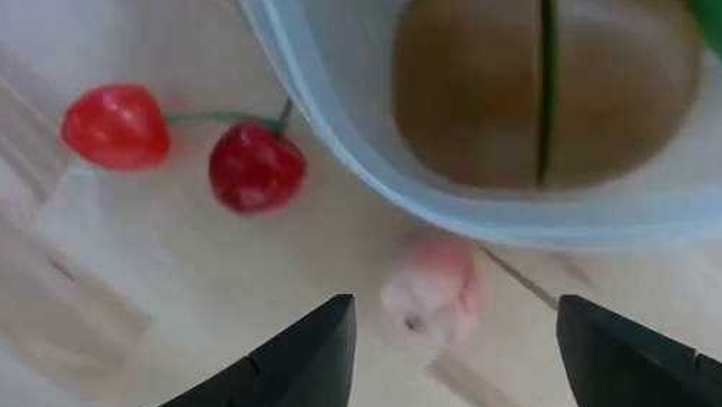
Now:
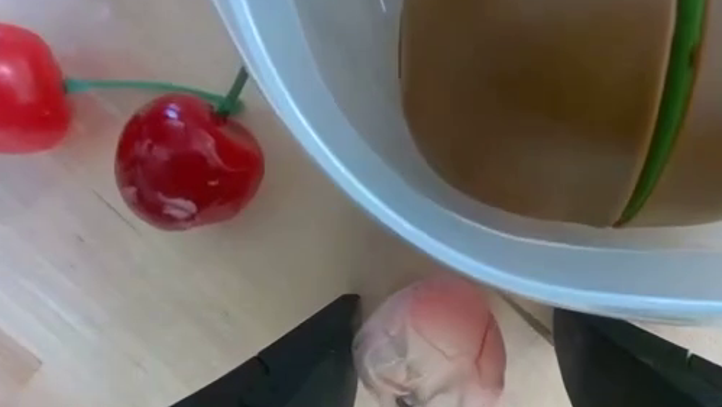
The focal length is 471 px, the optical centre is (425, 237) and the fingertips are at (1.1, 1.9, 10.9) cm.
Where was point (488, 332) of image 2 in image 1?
[469, 274]
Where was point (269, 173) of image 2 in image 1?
[311, 171]
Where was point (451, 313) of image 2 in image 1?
[441, 262]
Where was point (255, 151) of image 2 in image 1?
[300, 157]
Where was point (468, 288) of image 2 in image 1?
[454, 245]
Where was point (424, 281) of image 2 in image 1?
[422, 242]
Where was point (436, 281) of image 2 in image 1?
[431, 241]
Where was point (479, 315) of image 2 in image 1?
[462, 262]
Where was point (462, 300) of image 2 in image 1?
[449, 253]
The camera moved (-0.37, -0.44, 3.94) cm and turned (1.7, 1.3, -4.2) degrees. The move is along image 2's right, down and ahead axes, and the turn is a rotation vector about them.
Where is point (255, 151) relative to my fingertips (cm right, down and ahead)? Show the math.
In image 1: (300, 157)
Lens distortion: small
Corrected for the turn = (300, 157) rotated by (-1.7, -1.3, 4.2) degrees = (295, 162)
Parallax in x = 295 − 255 = 40 px
Pixels from centre = 295 − 425 = -130 px
Depth = (focal length × move right − pixels from centre × move ahead) ÷ parallax = (471 × (-0.37) − (-130) × 3.94) ÷ 40 = (-174.27 − (-512.2)) ÷ 40 = 337.93 ÷ 40 = 8.4 cm
Right of the camera = (x − centre x) × depth ÷ focal length = (255 − 425) × 8.4 ÷ 471 = -3.0 cm
Down from the camera = (y − centre y) × depth ÷ focal length = (151 − 237) × 8.4 ÷ 471 = -1.5 cm
Offset = (right, down, depth) − fingertips = (-3.0, -1.5, 8.4) − (1.1, 1.9, 10.9) = (-4.1, -3.4, -2.5) cm
Is that point where the fingertips would close? no
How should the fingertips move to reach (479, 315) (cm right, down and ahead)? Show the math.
In image 1: (462, 262)
Lens distortion: small
Corrected for the turn = (462, 262) rotated by (-1.7, -1.3, 4.2) degrees = (449, 278)
Parallax in y = 278 − 315 = -37 px
Pixels from centre = 278 − 237 = 41 px
Depth = (focal length × move down − pixels from centre × move ahead) ÷ parallax = (471 × (-0.44) − 41 × 3.94) ÷ (-37) = (-207.24 − 161.54) ÷ (-37) = -368.78 ÷ (-37) = 10.0 cm
Right of the camera = (x − centre x) × depth ÷ focal length = (479 − 425) × 10.0 ÷ 471 = 1.1 cm
Down from the camera = (y − centre y) × depth ÷ focal length = (315 − 237) × 10.0 ÷ 471 = 1.7 cm
Offset = (right, down, depth) − fingertips = (1.1, 1.7, 10.0) − (1.1, 1.9, 10.9) = (0.0, -0.2, -0.9) cm
Is that point where the fingertips would close? yes
